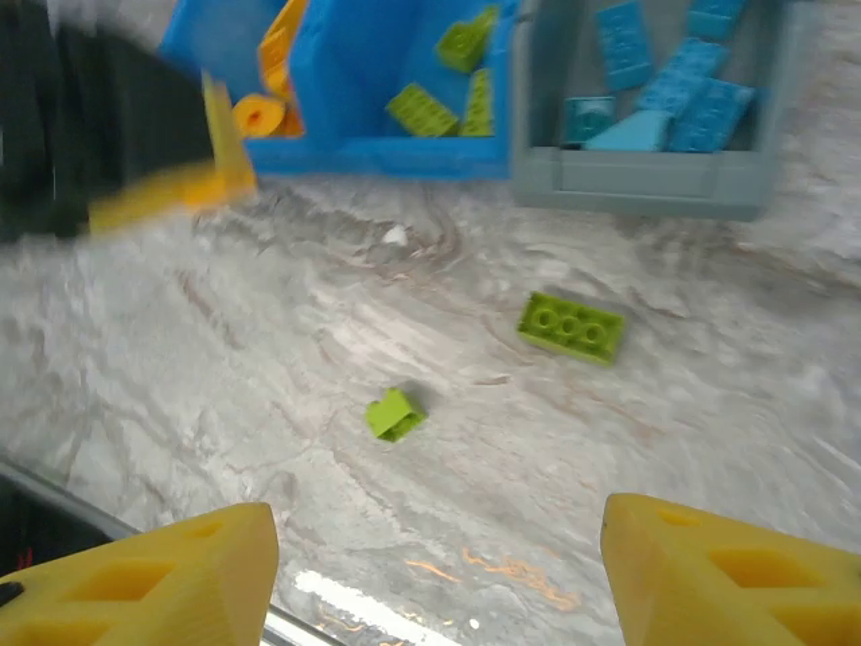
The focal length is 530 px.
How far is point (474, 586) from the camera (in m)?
0.331
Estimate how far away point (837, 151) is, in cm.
34.0
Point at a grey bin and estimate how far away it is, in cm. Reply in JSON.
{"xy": [557, 63], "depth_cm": 37.6}
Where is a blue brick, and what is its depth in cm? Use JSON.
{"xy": [626, 47], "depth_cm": 38.7}
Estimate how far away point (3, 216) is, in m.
0.166
